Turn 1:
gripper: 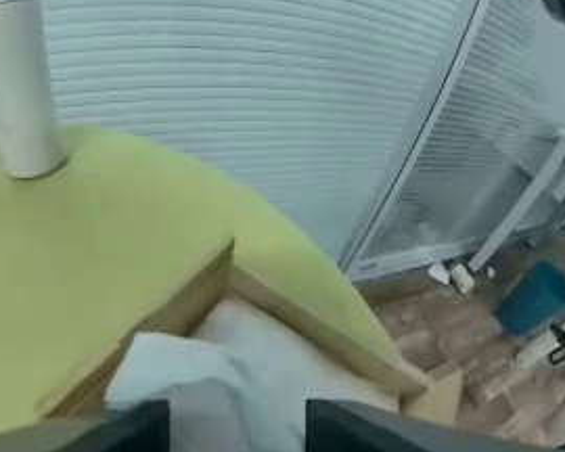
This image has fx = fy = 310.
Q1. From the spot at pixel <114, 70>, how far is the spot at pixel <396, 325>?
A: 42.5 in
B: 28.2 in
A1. A

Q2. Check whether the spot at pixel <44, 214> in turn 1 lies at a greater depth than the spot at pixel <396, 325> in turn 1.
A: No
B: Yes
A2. A

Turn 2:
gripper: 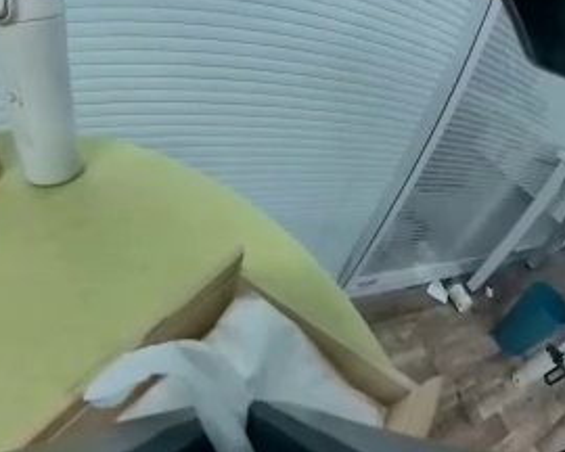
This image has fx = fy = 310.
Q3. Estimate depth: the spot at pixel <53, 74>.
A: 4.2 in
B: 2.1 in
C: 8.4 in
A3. C

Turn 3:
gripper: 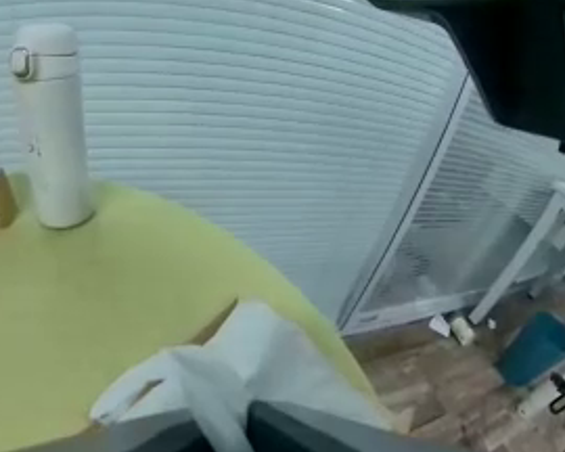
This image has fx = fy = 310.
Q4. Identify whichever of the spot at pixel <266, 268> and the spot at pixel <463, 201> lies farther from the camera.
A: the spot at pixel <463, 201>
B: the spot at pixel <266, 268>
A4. A

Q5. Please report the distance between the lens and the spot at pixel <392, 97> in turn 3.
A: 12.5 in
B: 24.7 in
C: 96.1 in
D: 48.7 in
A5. B

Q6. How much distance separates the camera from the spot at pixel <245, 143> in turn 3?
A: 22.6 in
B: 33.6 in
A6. A

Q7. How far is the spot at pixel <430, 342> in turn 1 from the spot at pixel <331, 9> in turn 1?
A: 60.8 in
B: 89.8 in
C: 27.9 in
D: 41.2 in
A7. D

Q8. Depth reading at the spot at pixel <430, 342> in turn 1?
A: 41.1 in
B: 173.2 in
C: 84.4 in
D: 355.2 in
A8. A

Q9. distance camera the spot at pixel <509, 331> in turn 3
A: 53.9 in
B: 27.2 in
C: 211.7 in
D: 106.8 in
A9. A

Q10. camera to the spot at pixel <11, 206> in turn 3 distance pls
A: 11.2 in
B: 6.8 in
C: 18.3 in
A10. A

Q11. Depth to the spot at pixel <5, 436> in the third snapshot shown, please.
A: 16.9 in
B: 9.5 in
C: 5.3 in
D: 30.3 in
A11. C

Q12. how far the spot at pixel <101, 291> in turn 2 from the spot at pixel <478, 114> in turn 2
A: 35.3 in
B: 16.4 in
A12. A

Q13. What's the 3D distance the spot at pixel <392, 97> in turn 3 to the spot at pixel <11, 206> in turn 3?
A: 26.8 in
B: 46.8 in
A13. A

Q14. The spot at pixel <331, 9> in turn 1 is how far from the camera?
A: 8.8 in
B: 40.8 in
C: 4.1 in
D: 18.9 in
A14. D

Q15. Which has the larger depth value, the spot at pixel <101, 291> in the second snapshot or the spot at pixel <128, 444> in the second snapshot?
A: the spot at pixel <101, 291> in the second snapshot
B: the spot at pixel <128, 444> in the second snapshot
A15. A

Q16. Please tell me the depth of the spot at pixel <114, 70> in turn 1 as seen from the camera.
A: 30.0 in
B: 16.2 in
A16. B

